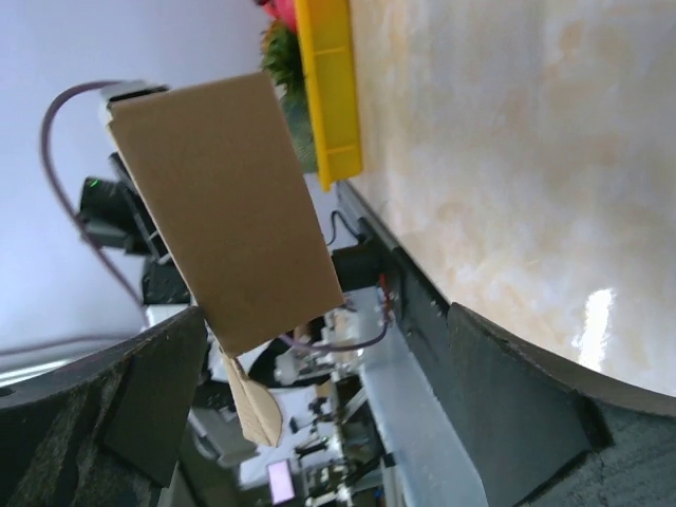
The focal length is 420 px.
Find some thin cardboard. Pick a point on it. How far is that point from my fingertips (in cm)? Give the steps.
Where the fingertips would meet: pixel (327, 313), depth ≈ 14.9 cm
Thin cardboard: pixel (207, 153), depth ≈ 12.7 cm
Forward = object depth − fingertip depth = 12.7 − 14.9 = -2.2 cm
Right of the fingertips ≈ -3.6 cm
Down from the fingertips ≈ -5.2 cm
Distance = √(forward² + right² + down²) = √((-2.2)² + (-3.6)² + (-5.2)²) = 6.7 cm
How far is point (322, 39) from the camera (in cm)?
48.2
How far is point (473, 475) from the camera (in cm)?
40.0
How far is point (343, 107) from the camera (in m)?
0.535
